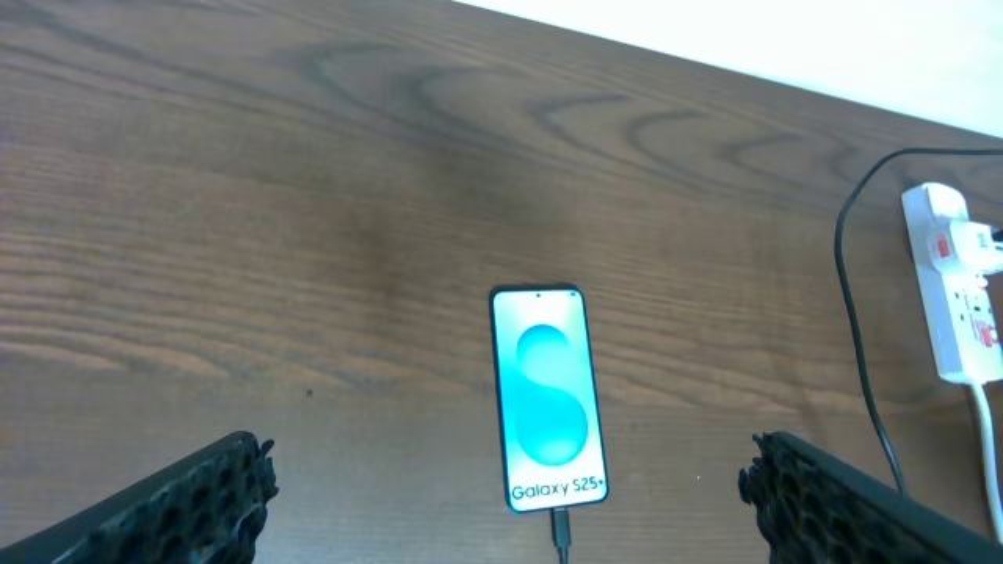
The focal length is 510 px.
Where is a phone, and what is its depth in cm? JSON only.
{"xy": [544, 375], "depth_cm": 37.4}
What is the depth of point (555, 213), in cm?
42.6
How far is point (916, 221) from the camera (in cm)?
52.7
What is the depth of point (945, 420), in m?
0.476
